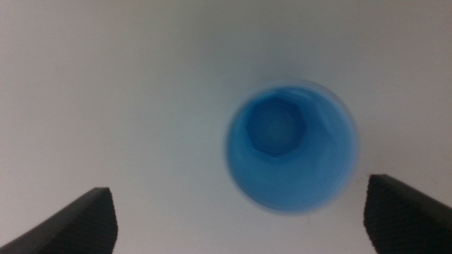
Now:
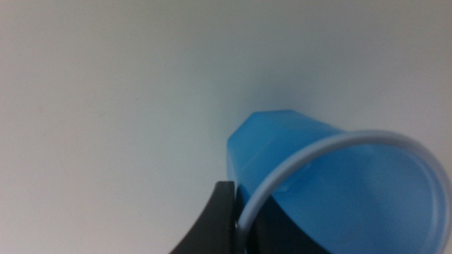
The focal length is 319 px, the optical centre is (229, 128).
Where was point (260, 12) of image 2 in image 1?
[267, 37]
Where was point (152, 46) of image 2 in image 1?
[187, 70]
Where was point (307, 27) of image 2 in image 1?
[304, 44]
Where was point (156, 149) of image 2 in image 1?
[194, 149]
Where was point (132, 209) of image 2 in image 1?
[178, 200]
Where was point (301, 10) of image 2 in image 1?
[298, 33]
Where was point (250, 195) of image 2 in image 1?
on the gripper
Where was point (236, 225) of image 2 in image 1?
on the gripper
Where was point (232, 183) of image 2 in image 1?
on the gripper
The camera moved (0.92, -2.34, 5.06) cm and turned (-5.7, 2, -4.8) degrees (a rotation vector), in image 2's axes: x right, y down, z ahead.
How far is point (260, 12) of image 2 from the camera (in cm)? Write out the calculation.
Same point in image 1: (267, 37)
Lens distortion: small
With the camera's turn undone = (267, 37) rotated by (5.7, -2, 4.8) degrees = (266, 5)
Shift in y = 5 - 12 = -7 px, too small to triangulate
Depth by eye ≈ 17.7 cm
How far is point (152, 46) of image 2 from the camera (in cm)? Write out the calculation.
Same point in image 1: (187, 70)
Lens distortion: small
With the camera's turn undone = (187, 70) rotated by (5.7, -2, 4.8) degrees = (181, 32)
Shift in x = 181 - 152 = 29 px
Pixels from centre = 181 - 229 = -48 px
Depth = (focal length * move right - pixels from centre * move ahead) / shift = (319 * 0.92 - (-48) * 5.06) / 29 = (293.48 - (-242.88)) / 29 = 536.36 / 29 = 18.5 cm
